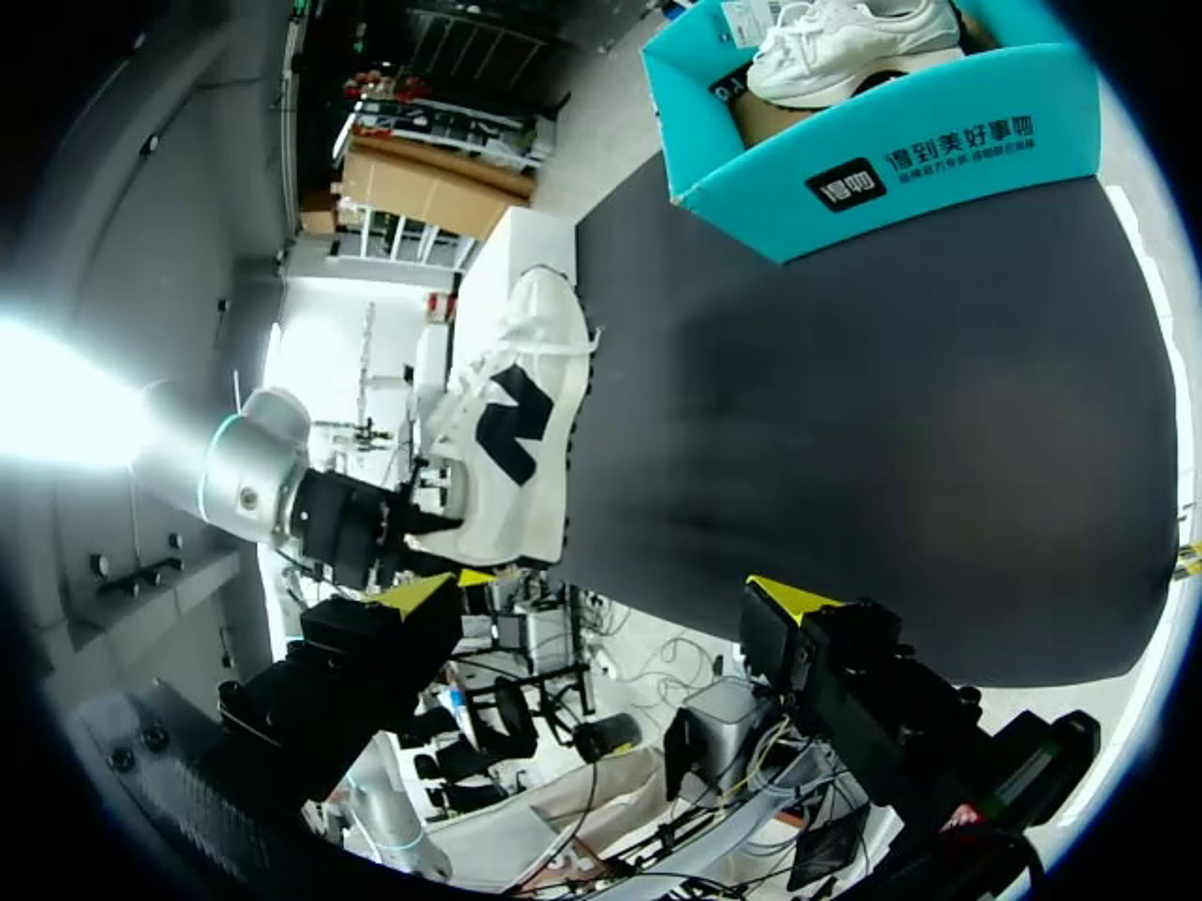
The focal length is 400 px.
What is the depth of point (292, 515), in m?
0.237
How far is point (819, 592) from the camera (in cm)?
32.2
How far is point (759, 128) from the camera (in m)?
0.347
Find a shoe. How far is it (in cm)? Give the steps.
Location: (502, 421)
Endpoints: (439, 405), (571, 427)
Span in pixels = √((571 − 439)² + (427 − 405)²) = 134 px
Real span ≈ 11.7 cm
Depth = focal length × real span / span in pixels = 400 × 11.7 / 134 = 34.9 cm
